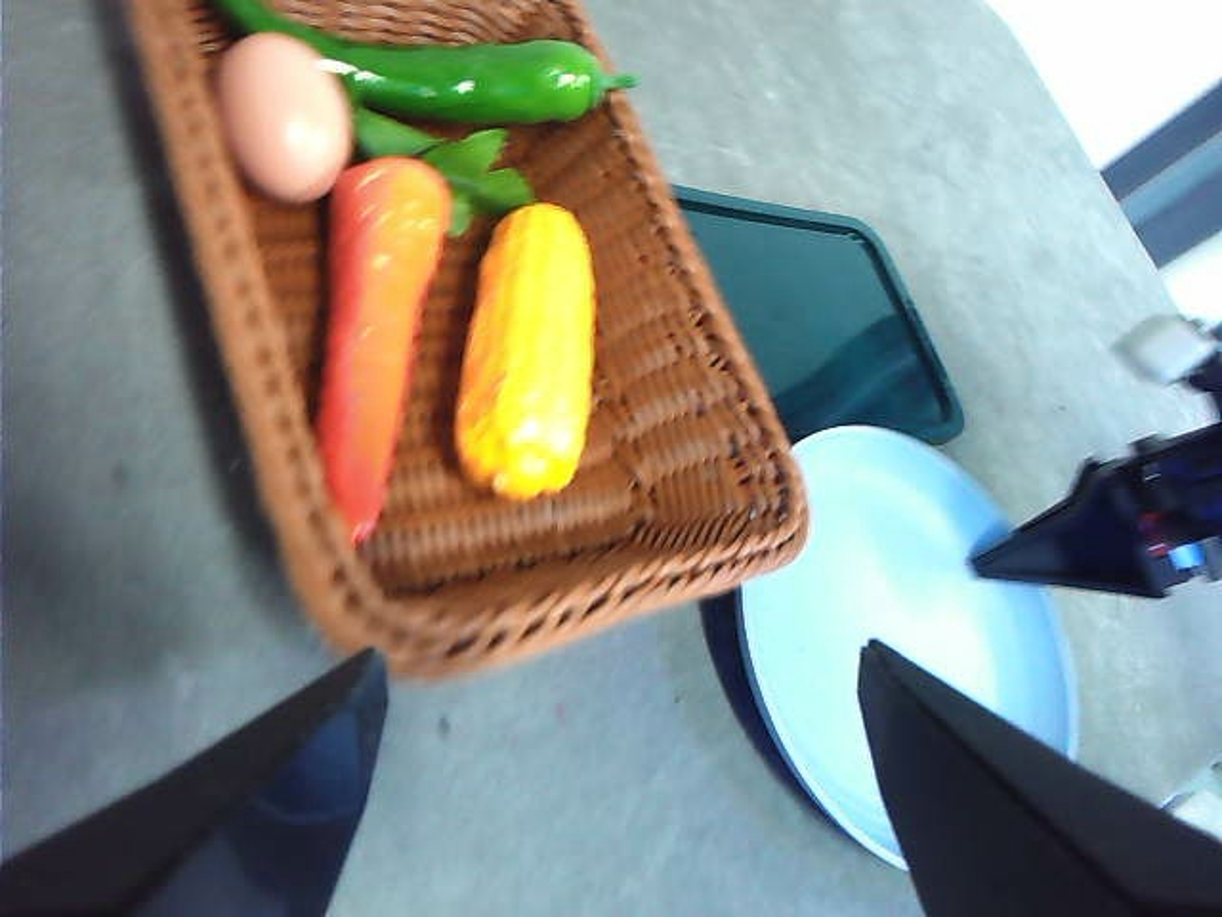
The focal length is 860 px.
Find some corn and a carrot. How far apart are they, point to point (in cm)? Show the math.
Corn: at (526, 348), depth: about 30.1 cm
Carrot: at (373, 316), depth: about 29.0 cm
Difference in the image plane: about 5.1 cm
Depth difference = 30.1 - 29.0 = 1.1 cm
Distance = sqrt(difference in the image plane^2 + depth difference^2) = sqrt(5.1^2 + 1.1^2) = 5.2 cm
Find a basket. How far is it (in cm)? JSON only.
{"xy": [231, 308], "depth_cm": 23.8}
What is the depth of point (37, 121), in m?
0.303
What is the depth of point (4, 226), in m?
0.280
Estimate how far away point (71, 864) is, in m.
0.072
